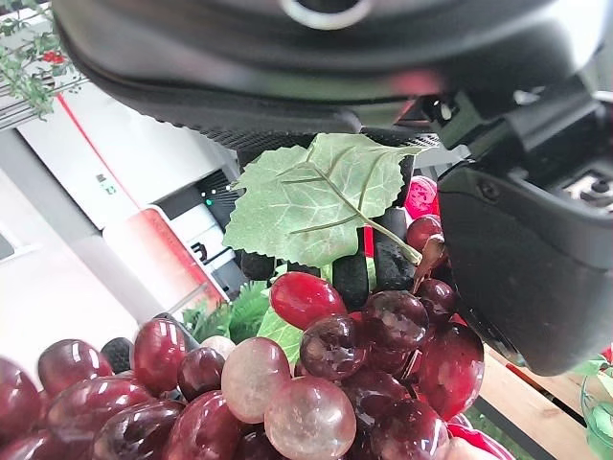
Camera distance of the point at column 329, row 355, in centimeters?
8.0 cm.

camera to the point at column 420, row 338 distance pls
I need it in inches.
The camera is 3.4 in from the point at column 420, row 338.

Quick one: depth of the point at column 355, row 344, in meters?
Roughly 0.084 m from the viewpoint.

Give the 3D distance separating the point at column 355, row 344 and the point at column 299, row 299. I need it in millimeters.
Around 24 mm, point to point.

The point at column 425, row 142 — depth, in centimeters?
About 7.0 cm.

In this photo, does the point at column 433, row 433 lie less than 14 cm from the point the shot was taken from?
Yes

